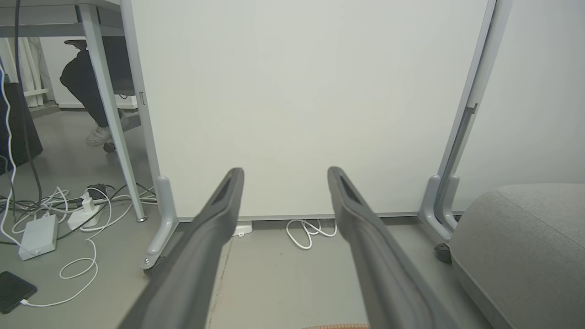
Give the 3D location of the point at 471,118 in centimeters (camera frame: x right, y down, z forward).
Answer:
(59.8, -13.1, 72.8)

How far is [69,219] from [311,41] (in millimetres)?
1141

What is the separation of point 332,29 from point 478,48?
452 millimetres

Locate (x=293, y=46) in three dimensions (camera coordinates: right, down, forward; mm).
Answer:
(3, -304, 606)

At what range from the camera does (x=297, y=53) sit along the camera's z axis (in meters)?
0.613

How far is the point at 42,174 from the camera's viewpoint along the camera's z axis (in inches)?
48.64

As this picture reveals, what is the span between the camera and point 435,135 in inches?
29.35

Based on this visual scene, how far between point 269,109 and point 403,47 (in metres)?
0.422

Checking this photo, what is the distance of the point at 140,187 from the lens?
3.740ft

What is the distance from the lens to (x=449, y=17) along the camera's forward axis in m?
0.603

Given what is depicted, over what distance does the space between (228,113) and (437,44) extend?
2.100 feet

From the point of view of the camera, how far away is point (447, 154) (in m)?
0.780

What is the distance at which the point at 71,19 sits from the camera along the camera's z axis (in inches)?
26.39

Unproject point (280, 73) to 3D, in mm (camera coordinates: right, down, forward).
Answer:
(-34, -238, 631)

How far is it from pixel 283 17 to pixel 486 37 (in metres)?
0.606

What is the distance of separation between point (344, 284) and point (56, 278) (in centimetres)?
86.7

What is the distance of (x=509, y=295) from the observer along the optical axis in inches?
17.45

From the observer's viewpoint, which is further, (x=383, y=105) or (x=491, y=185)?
(x=491, y=185)

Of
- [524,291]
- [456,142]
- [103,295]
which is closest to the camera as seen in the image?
[524,291]

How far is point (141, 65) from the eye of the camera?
0.594 m

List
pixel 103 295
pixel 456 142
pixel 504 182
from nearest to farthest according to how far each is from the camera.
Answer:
1. pixel 103 295
2. pixel 456 142
3. pixel 504 182

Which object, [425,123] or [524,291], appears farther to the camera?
[425,123]
